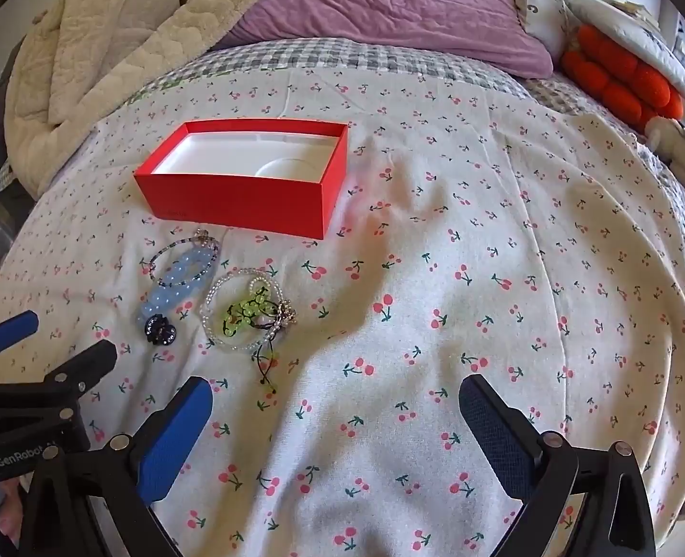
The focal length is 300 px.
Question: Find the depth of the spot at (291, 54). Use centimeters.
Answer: about 37.7 centimeters

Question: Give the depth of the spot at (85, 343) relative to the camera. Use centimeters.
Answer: about 17.3 centimeters

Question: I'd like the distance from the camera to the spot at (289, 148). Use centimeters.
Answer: about 24.5 centimeters

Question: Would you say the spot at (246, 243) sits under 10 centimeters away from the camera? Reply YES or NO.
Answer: NO

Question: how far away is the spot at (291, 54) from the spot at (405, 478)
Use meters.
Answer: about 0.550 meters

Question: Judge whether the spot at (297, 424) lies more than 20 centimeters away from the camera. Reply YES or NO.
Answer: NO

